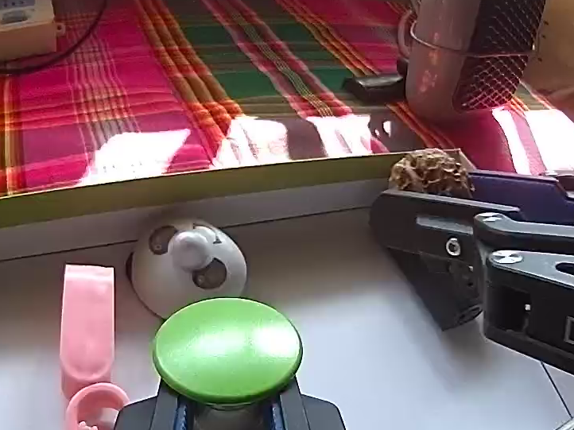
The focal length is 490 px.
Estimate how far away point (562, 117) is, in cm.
37.8
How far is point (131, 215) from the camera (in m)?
0.194
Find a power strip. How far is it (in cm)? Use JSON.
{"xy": [10, 27], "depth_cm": 28.9}
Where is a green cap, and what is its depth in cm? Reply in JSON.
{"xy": [218, 350], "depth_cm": 10.5}
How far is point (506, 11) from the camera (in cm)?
24.9
